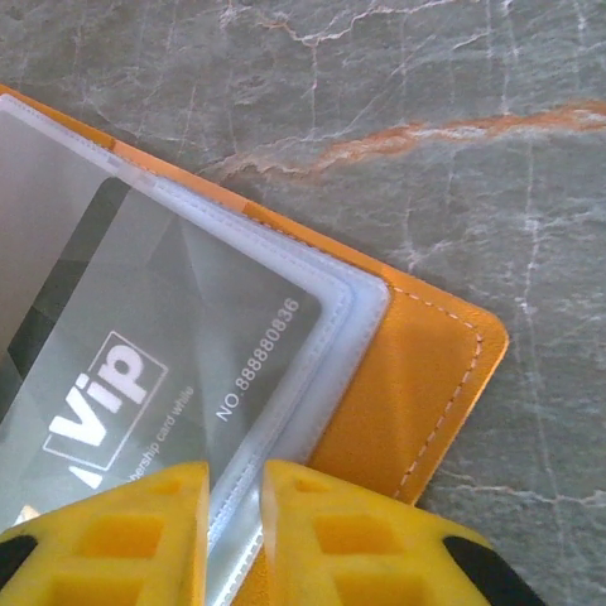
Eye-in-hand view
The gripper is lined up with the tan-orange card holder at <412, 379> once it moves 3 centimetres right and 2 centimetres up.
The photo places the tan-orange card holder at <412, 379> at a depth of 9 centimetres.
